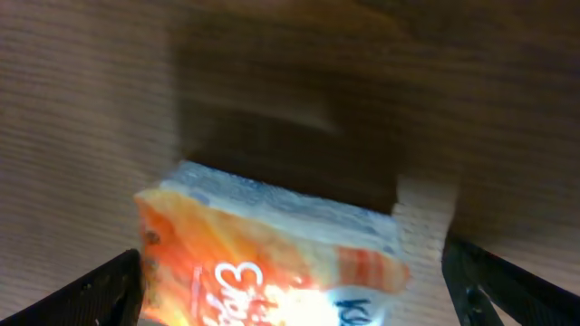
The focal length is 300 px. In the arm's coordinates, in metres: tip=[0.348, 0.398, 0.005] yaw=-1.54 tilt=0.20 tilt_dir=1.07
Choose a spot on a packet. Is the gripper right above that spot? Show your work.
Packet: pixel (266, 256)
Going straight down, the gripper lands at: (286, 269)
Gap right in the image ≈ -0.003 m
Gap up in the image ≈ 0.015 m
Image right, in the arm's axes = (cos(yaw), sin(yaw)) = (cos(-1.54), sin(-1.54)) = (0.031, -1.000)
Image up, in the arm's axes = (-sin(yaw), cos(yaw)) = (1.000, 0.031)
Move = gap right × image right + gap up × image up = -0.003 × (0.031, -1.000) + 0.015 × (1.000, 0.031) = (0.015, 0.003) m
Target = tip + move = (0.348, 0.398) + (0.015, 0.003) = (0.363, 0.401) m
Distance to move = √(0.015² + 0.003²) = 0.015 m
Lined up (within 0.02 m)? 0.015 < 0.02, so yes
